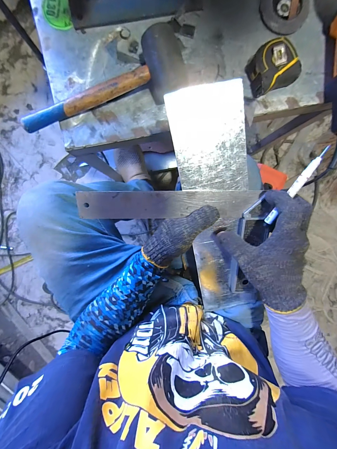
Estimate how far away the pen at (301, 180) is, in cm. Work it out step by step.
Edges: (330, 145), (265, 223)
Actual span across the line of sight ≈ 14.1 cm
Apparent span = √((330 − 265)² + (223 − 145)²) = 102 px
Focal length ≈ 200 px
Depth = focal length × actual span / apparent span = 200 × 14.1 / 102 = 27.6 cm
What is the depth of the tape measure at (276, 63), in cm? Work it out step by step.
Edges: (246, 76), (298, 56)
Actual span across the line of sight ≈ 10.3 cm
Apparent span = √((298 − 246)² + (76 − 56)²) = 56 px
Depth = focal length × actual span / apparent span = 200 × 10.3 / 56 = 36.8 cm
